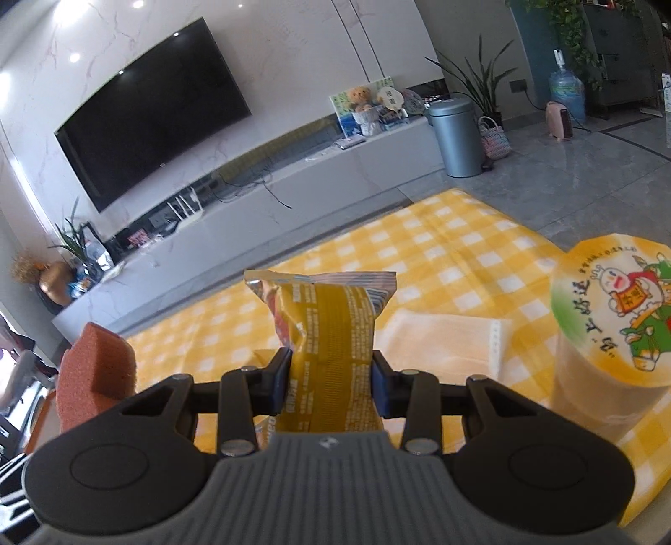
For this photo, is the yellow snack packet located at x=327, y=331 or the surface at x=415, y=169 closer to the camera? Answer in a sentence. -> It looks like the yellow snack packet located at x=327, y=331 is nearer.
how far away is the sponge located at x=99, y=373 from the camera in this shot
Tell me briefly. -> 13 cm from the camera.
Camera-to-pale folded cloth located at x=449, y=340 range? Answer in a sentence. -> It's about 30 cm away.
